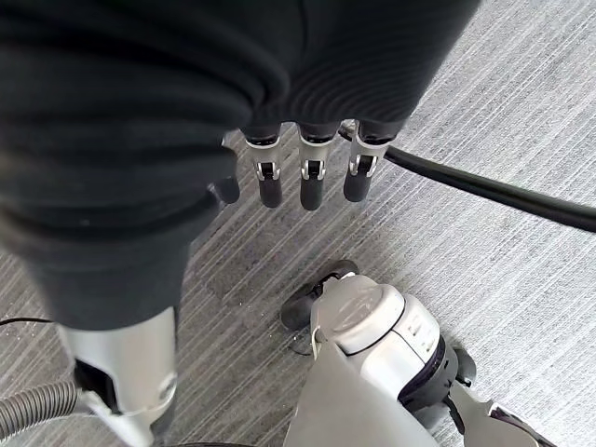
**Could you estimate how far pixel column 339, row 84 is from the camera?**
It's 3.0 inches away.

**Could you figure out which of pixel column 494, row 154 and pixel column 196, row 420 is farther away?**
The more distant is pixel column 196, row 420.

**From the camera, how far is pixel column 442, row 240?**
Looks like 23.1 inches.

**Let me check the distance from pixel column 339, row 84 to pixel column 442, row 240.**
About 23.4 inches, straight-line.

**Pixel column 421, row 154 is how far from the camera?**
I'd estimate 22.4 inches.

